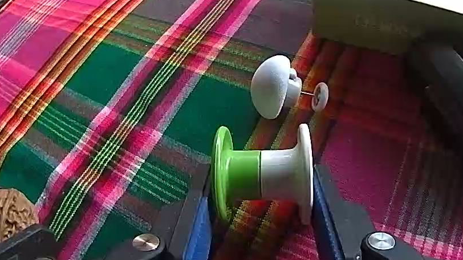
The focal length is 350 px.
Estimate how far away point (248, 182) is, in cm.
10.5
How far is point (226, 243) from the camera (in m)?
0.12
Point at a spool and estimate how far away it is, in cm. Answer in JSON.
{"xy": [243, 174], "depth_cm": 10.5}
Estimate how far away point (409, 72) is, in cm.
14.3
